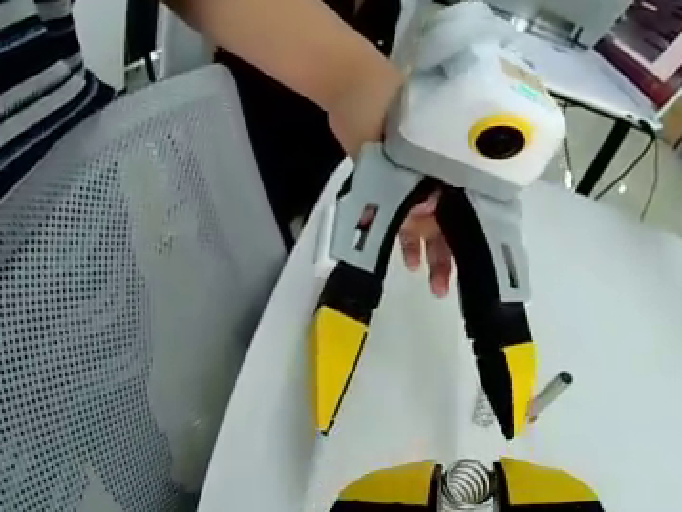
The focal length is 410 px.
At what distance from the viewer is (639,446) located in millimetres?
243

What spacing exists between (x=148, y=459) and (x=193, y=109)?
0.724 feet

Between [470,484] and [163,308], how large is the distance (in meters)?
0.213

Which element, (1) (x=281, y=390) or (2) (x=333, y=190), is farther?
(2) (x=333, y=190)

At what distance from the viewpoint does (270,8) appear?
222 millimetres

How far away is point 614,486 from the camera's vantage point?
21.7 cm

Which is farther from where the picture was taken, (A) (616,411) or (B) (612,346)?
(B) (612,346)

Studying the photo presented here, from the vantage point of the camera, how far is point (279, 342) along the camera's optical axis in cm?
29.2

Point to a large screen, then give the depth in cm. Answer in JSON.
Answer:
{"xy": [665, 35], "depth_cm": 45.0}

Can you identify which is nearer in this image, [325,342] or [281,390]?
[325,342]

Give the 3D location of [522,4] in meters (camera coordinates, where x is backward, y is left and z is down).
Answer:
(-3.946, -1.972, -3.190)

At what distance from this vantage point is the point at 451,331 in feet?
1.041

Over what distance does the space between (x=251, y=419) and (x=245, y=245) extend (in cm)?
13.3

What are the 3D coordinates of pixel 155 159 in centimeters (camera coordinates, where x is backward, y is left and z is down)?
(-22.8, 11.8, -5.9)

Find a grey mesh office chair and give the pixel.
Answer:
[37, 350]

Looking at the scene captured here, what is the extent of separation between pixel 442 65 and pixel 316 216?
251 millimetres

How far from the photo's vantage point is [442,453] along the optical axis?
23.9 cm

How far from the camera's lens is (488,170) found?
0.178m

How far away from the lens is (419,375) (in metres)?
0.283
